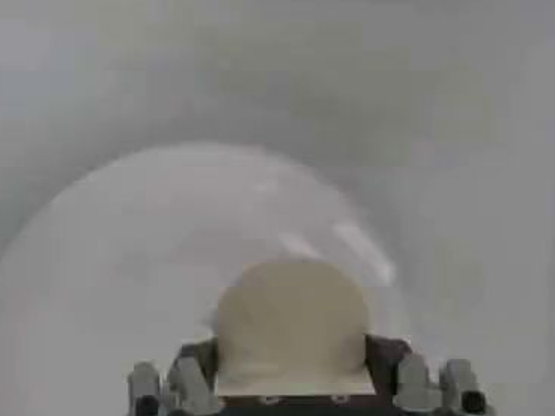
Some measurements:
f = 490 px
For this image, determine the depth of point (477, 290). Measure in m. 0.432 m.
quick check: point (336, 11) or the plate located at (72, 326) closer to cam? The plate located at (72, 326).
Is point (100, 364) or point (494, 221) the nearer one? Point (100, 364).
